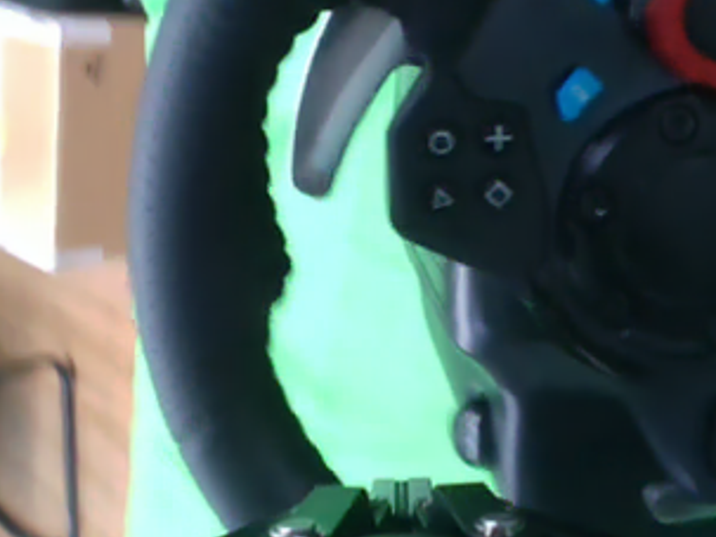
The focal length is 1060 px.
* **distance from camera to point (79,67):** 1.80 m
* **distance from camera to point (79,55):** 1.79 m
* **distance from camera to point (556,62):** 0.25 m
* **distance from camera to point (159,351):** 0.25 m
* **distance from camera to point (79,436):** 2.86 m
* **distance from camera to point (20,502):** 3.17 m
